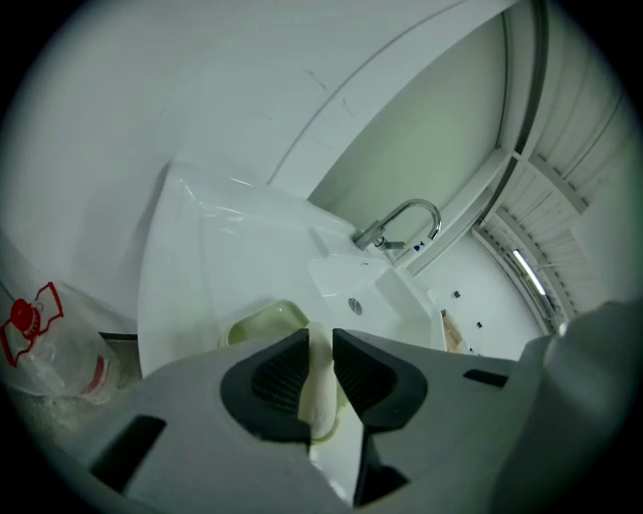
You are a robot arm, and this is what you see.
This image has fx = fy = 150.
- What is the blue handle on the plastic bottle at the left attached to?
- The handle is red, attached to the bottle's neck.
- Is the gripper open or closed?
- The gripper is mostly closed, with its fingers around a pale object.
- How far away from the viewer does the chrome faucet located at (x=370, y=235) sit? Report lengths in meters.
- Roughly 0.499 meters.
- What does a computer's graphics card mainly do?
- It mainly processes and renders images so they can be shown on a screen.
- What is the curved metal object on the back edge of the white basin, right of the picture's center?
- A faucet.
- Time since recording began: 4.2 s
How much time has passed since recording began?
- 4.2 s
